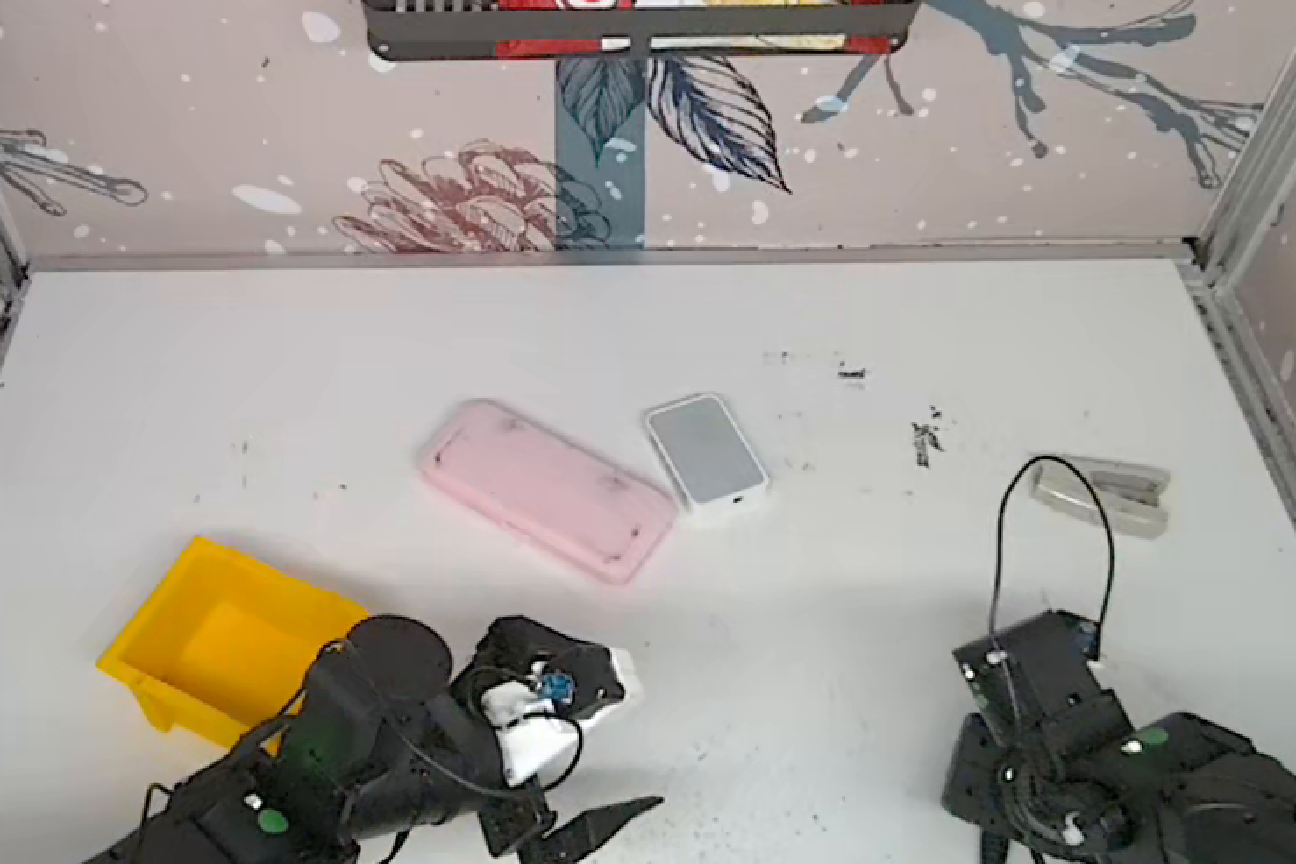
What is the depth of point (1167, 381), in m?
1.142
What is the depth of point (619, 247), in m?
1.272
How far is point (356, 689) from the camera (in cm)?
61.1
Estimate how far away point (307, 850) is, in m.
0.616
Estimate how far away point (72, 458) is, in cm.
109.8
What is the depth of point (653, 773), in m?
0.906
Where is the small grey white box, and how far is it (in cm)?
(707, 458), 106.2 cm
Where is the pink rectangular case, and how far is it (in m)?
(591, 510), 1.028 m
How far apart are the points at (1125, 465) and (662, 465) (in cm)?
39.1
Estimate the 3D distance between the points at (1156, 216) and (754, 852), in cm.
75.6
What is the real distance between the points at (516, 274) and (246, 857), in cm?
76.0
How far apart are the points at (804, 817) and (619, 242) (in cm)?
58.4
